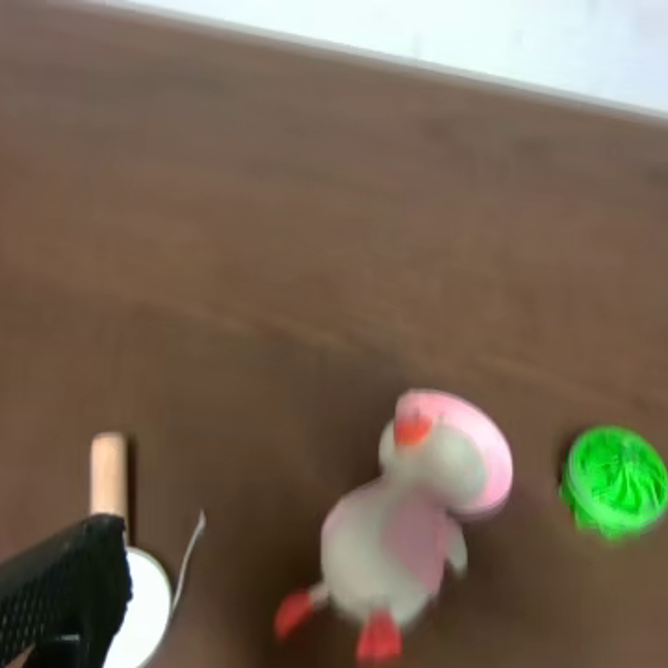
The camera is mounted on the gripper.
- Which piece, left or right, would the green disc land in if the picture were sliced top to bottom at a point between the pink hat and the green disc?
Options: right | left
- right
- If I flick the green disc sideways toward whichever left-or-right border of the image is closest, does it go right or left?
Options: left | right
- right
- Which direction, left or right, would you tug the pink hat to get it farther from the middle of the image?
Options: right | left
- right
